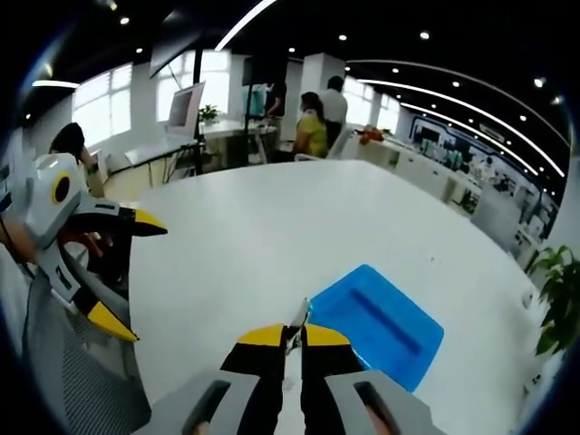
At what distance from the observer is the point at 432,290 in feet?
0.971

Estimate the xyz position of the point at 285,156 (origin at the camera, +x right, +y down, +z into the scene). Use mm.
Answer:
(-60, -760, 1821)

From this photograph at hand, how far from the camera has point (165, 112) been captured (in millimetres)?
2739

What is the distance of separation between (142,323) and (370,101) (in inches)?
248.18

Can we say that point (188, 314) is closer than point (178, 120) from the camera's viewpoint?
Yes

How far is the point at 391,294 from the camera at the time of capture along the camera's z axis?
9.26 inches

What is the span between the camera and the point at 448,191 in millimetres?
1949

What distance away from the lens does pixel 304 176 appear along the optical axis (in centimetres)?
68.3

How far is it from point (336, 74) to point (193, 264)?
14.295ft

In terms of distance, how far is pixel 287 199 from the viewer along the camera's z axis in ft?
1.687

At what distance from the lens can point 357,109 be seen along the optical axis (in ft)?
14.491

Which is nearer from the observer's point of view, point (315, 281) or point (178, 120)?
point (315, 281)

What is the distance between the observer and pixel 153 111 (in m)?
2.564

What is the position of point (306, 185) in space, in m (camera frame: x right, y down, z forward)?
(0.048, -0.153, 0.614)

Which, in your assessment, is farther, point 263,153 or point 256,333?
point 263,153

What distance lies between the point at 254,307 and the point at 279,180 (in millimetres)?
463

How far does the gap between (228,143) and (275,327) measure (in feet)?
9.157

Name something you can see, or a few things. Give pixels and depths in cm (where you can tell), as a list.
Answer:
- tweezers (298, 316)
- container (377, 326): 23.5 cm
